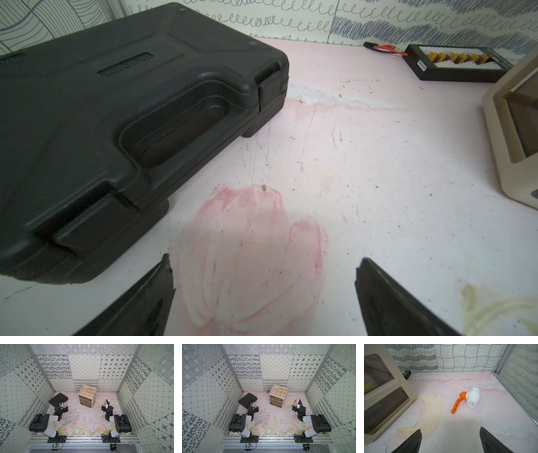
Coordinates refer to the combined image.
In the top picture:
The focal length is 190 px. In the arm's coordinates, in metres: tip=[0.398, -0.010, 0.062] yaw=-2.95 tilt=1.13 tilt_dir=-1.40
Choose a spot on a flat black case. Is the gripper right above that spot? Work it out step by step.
Flat black case: pixel (116, 116)
Spot straight below the gripper: (262, 285)
Error right in the picture ≈ -0.100 m
Error up in the picture ≈ 0.083 m
Picture right, in the arm's axes = (cos(yaw), sin(yaw)) = (cos(-2.95), sin(-2.95)) = (-0.982, -0.190)
Picture up, in the arm's axes = (-sin(yaw), cos(yaw)) = (0.190, -0.982)
Move = error right × picture right + error up × picture up = -0.100 × (-0.982, -0.190) + 0.083 × (0.190, -0.982) = (0.114, -0.063) m
New position = tip + move = (0.398, -0.010) + (0.114, -0.063) = (0.512, -0.073) m
Distance to move = √(0.114² + (-0.063)²) = 0.130 m
Lined up (within 0.02 m)? 0.130 ≥ 0.02, so no
